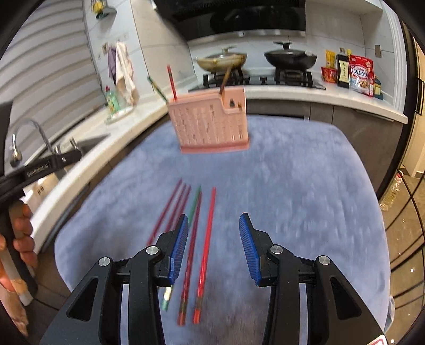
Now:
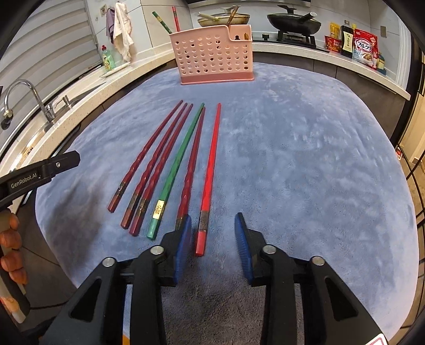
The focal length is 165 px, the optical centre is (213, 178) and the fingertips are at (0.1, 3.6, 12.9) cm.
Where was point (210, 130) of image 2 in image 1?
[205, 221]
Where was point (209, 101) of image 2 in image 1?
[205, 183]
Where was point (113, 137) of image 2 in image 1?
[123, 214]
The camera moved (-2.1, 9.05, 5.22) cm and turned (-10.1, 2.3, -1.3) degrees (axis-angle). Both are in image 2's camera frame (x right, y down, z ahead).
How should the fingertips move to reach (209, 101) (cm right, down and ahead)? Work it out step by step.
Match in image 1: (205, 183)
Lens distortion: too large to triangulate
Depth ≈ 27.9 cm
Right of the camera ≈ -0.8 cm
Down from the camera ≈ -14.1 cm
From the fingertips = (right, down, depth) − fingertips = (-0.8, -14.1, 27.9) − (0.1, 3.6, 12.9) = (-0.9, -17.7, 15.0) cm
Between the fingers? no
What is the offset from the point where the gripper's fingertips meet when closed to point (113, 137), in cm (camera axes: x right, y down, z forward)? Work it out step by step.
Match in image 1: (123, 214)
Lens distortion: too large to triangulate
Depth ≈ 25.6 cm
Right of the camera ≈ -18.5 cm
Down from the camera ≈ -7.5 cm
From the fingertips = (right, down, depth) − fingertips = (-18.5, -7.5, 25.6) − (0.1, 3.6, 12.9) = (-18.6, -11.1, 12.7) cm
Between the fingers? no
